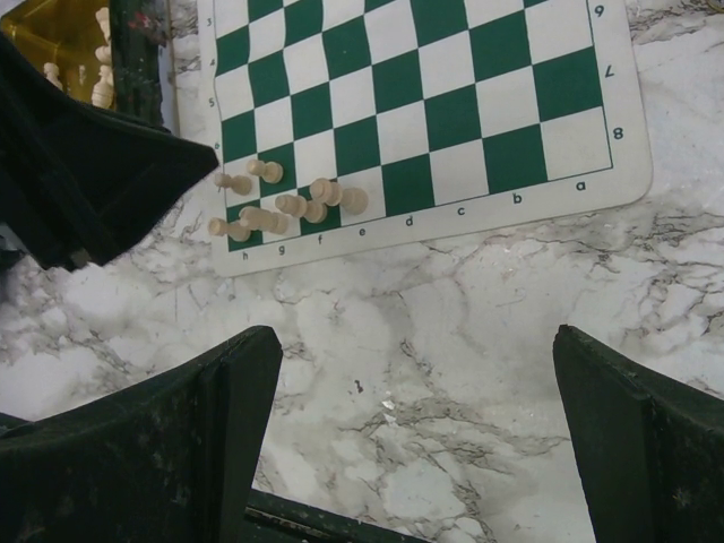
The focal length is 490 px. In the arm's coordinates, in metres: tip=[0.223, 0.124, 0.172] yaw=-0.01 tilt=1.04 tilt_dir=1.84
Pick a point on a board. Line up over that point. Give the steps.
Board: at (457, 104)
Spot straight below the gripper: (538, 330)
Offset right in the picture ~ -0.045 m
Offset up in the picture ~ 0.147 m
Picture right, in the arm's axes = (cos(yaw), sin(yaw)) = (cos(-0.01), sin(-0.01)) = (1.000, -0.010)
Picture up, in the arm's axes = (-sin(yaw), cos(yaw)) = (0.010, 1.000)
Move = offset right * picture right + offset up * picture up = -0.045 * (1.000, -0.010) + 0.147 * (0.010, 1.000) = (-0.044, 0.147) m
Goal = tip + move = (0.223, 0.124) + (-0.044, 0.147) = (0.179, 0.271) m
Length of the move = sqrt((-0.044)**2 + 0.147**2) = 0.153 m
Lined up to begin with (within 0.02 m)? 0.153 >= 0.02, so no
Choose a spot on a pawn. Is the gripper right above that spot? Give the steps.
Pawn: at (260, 169)
Spot straight below the gripper: (538, 330)
Offset right in the picture ~ -0.193 m
Offset up in the picture ~ 0.120 m
Picture right, in the arm's axes = (cos(yaw), sin(yaw)) = (cos(-0.01), sin(-0.01)) = (1.000, -0.010)
Picture up, in the arm's axes = (-sin(yaw), cos(yaw)) = (0.010, 1.000)
Move = offset right * picture right + offset up * picture up = -0.193 * (1.000, -0.010) + 0.120 * (0.010, 1.000) = (-0.192, 0.122) m
Goal = tip + move = (0.223, 0.124) + (-0.192, 0.122) = (0.031, 0.246) m
Length of the move = sqrt((-0.192)**2 + 0.122**2) = 0.227 m
Lined up (within 0.02 m)? 0.227 >= 0.02, so no
